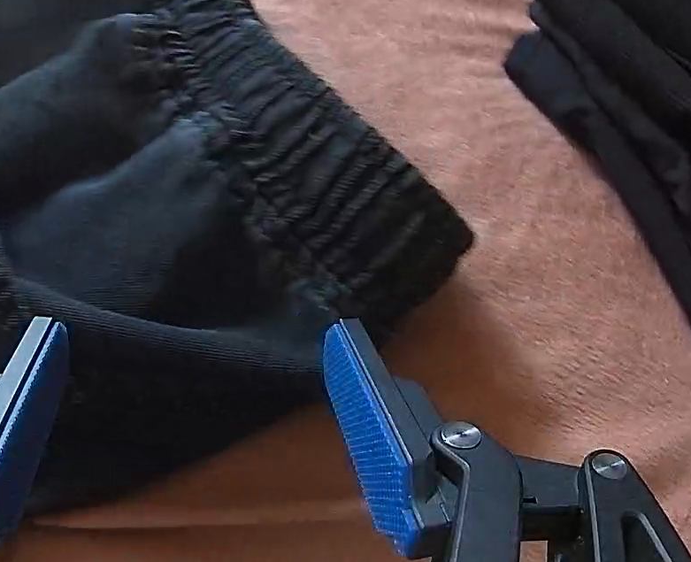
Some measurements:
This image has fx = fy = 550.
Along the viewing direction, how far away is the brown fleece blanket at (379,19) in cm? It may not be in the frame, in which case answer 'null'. 27.8 cm
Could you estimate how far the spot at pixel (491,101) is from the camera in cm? 25.2 cm
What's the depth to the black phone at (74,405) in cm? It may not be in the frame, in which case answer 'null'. null
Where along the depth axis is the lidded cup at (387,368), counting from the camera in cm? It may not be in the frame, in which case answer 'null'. null
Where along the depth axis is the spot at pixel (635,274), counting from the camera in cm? 21.3 cm
